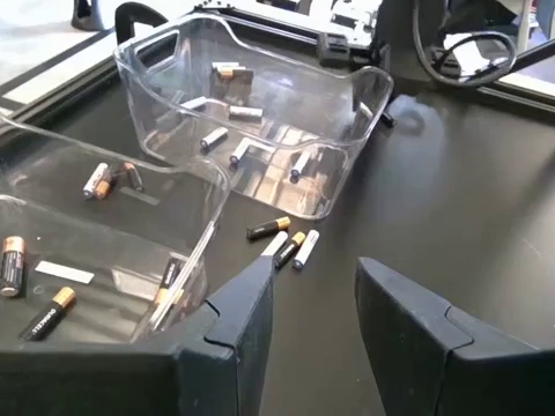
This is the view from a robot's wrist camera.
closest between point (x=46, y=68) and point (x=312, y=20): Point (x=312, y=20).
point (x=7, y=84) observed depth: 1.91 m.
real distance point (x=174, y=22) to point (x=112, y=84): 0.16 m.
sensor-to-point (x=186, y=28) distance: 0.44 m.
farther from camera (point (x=174, y=22) vs point (x=112, y=84)): Point (x=112, y=84).
point (x=227, y=289) range from camera: 0.08 m.
d(point (x=227, y=289), point (x=46, y=68)): 2.48 m.
